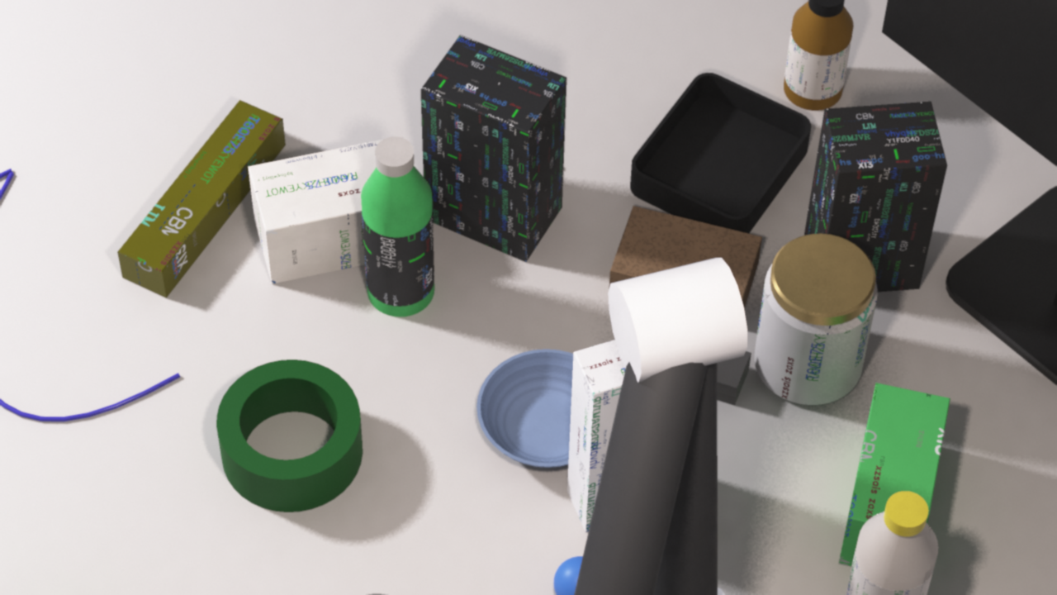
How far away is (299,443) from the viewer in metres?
2.03

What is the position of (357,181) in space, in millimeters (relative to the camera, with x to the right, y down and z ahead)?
(-140, -95, 2098)

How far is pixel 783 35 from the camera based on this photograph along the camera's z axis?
2.30 meters

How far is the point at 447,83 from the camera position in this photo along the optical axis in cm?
203.5

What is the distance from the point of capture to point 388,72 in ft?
7.43

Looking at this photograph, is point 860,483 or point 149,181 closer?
point 860,483

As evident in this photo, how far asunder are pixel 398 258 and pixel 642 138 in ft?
0.96

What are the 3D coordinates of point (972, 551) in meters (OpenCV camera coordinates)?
(0.343, 0.196, 1.983)

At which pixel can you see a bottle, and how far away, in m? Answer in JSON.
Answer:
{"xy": [895, 550], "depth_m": 1.827}

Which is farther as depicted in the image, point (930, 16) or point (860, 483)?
point (930, 16)

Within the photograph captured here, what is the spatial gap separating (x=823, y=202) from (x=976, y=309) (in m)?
0.16

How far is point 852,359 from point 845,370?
0.01 meters

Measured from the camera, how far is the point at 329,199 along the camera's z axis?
2.09m

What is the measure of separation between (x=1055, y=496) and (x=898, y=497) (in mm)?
246

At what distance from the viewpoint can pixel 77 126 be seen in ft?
7.29

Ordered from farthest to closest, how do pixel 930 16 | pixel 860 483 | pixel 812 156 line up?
pixel 812 156 → pixel 930 16 → pixel 860 483

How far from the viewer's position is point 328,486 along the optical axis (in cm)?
198.4

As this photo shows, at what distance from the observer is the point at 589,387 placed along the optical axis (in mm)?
1841
